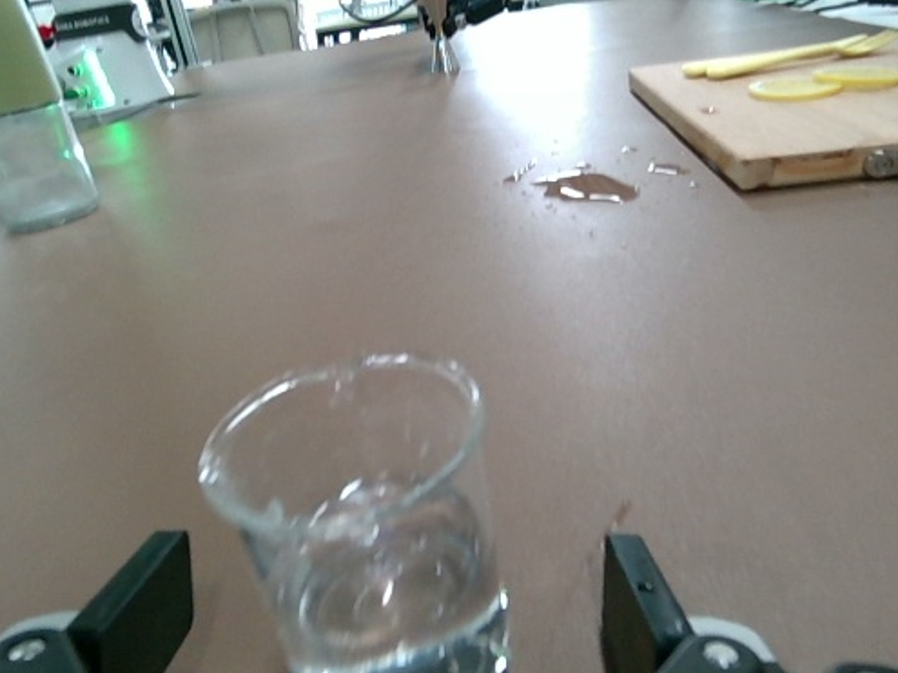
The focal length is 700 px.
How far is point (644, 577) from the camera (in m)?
0.128
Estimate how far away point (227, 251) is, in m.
0.403
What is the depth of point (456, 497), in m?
0.175
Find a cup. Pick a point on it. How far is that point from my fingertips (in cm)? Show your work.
Where the fingertips would meet: at (402, 549), depth ≈ 16.4 cm
Cup: at (345, 472), depth ≈ 20.3 cm
Ahead = object depth - fingertip depth = 20.3 - 16.4 = 3.9 cm
Right of the fingertips ≈ -1.9 cm
Down from the fingertips ≈ -0.8 cm
Total distance = sqrt(ahead^2 + right^2 + down^2) = sqrt(3.9^2 + (-1.9)^2 + (-0.8)^2) = 4.4 cm
